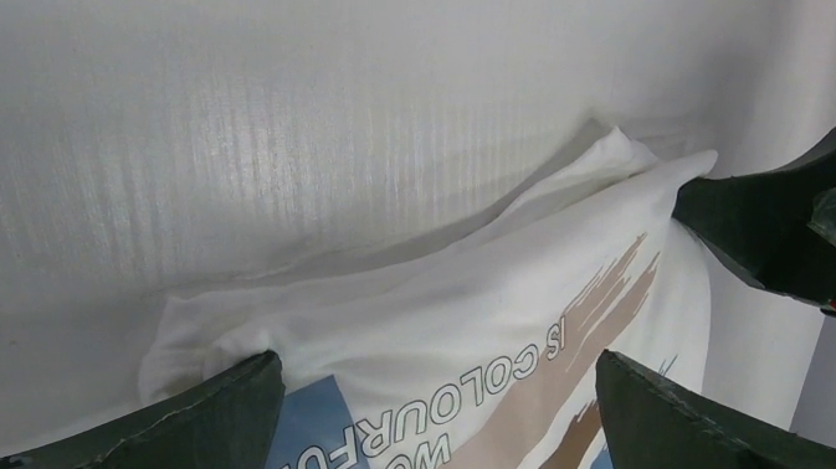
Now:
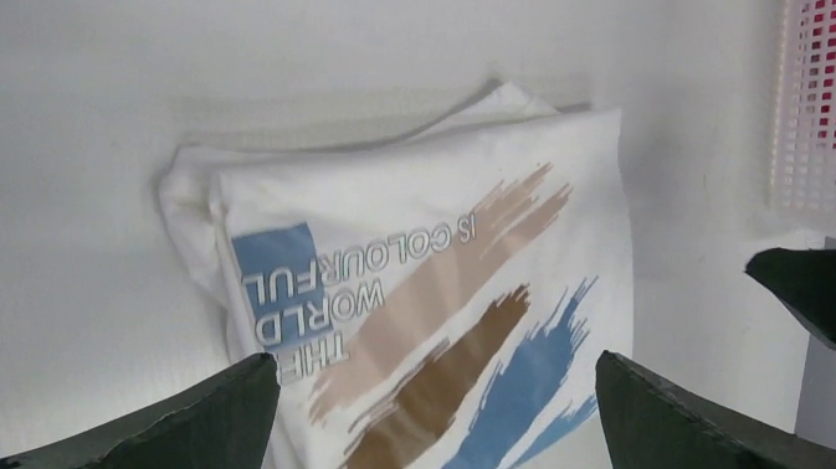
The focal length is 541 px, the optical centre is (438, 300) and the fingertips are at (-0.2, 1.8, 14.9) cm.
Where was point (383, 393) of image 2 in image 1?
out of view
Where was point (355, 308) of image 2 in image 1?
out of view
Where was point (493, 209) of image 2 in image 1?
[586, 304]
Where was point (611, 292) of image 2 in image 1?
[688, 367]
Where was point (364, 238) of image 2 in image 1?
[428, 385]
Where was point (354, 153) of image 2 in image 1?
[417, 263]
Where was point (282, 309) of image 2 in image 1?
out of view
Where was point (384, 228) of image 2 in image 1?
[456, 366]
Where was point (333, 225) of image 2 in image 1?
[379, 374]
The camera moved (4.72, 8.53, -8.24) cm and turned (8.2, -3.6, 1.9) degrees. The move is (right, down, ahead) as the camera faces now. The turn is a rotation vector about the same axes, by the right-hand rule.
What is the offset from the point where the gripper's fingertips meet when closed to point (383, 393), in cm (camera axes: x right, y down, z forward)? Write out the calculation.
Match in image 1: out of view, so can't triangulate
Depth by eye ≈ 27.3 cm
Right of the camera = (x − centre x) × depth ÷ focal length = (383 − 438) × 27.3 ÷ 541 = -2.8 cm
Down from the camera = (y − centre y) × depth ÷ focal length = (393 − 300) × 27.3 ÷ 541 = 4.7 cm
From the fingertips = (right, down, depth) − fingertips = (-2.8, 4.7, 27.3) − (-0.2, 1.8, 14.9) = (-2.6, 2.9, 12.4) cm
If I closed now, would that point be between the fingertips? no
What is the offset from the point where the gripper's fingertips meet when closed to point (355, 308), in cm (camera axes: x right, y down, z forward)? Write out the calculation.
Match in image 1: out of view, so can't triangulate
Depth by eye ≈ 26.1 cm
Right of the camera = (x − centre x) × depth ÷ focal length = (355 − 438) × 26.1 ÷ 541 = -4.0 cm
Down from the camera = (y − centre y) × depth ÷ focal length = (308 − 300) × 26.1 ÷ 541 = 0.4 cm
From the fingertips = (right, down, depth) − fingertips = (-4.0, 0.4, 26.1) − (-0.2, 1.8, 14.9) = (-3.8, -1.4, 11.2) cm
If I closed now, would that point be between the fingertips? no
